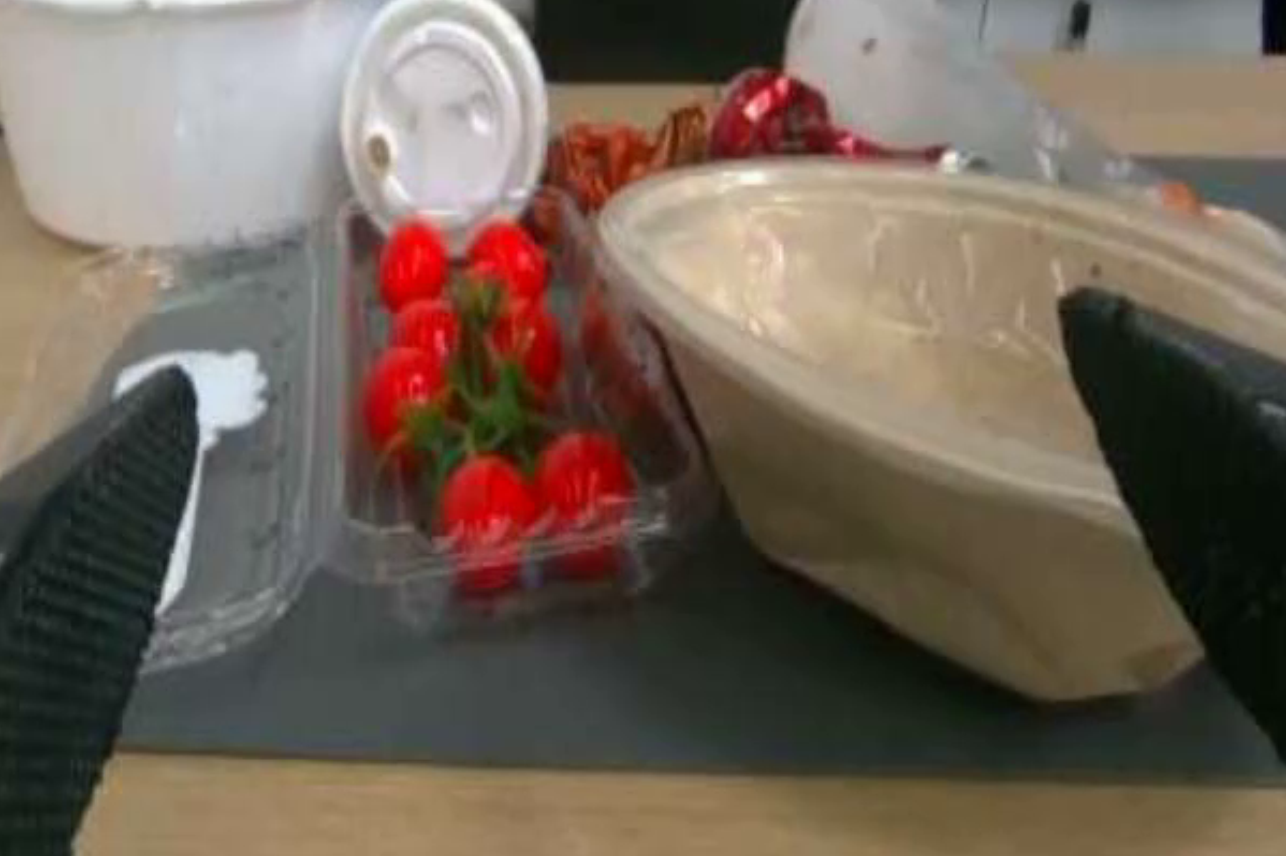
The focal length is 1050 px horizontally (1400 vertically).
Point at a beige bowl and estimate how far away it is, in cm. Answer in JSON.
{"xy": [853, 312], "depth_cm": 32.7}
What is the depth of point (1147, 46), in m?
2.969
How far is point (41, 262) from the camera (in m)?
0.466
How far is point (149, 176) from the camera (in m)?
0.450
